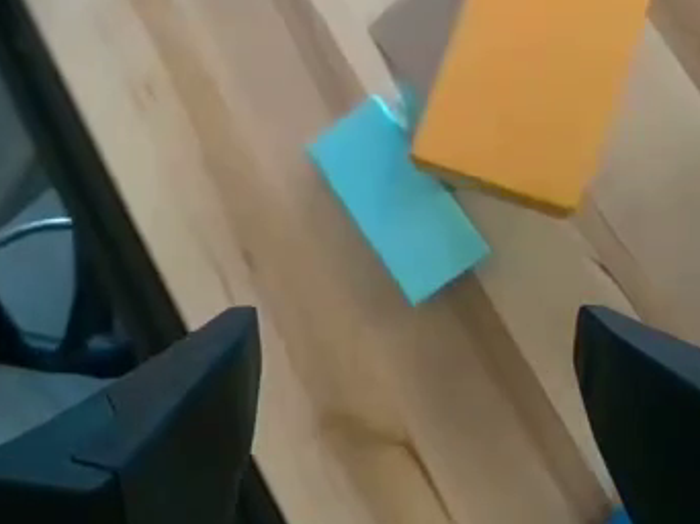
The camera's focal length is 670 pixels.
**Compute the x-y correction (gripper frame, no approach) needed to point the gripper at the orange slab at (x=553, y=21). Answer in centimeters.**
It's 2.1 cm to the right and 4.7 cm up in the gripper's frame.

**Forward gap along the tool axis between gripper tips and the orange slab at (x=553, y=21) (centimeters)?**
Something like 2.0 cm.

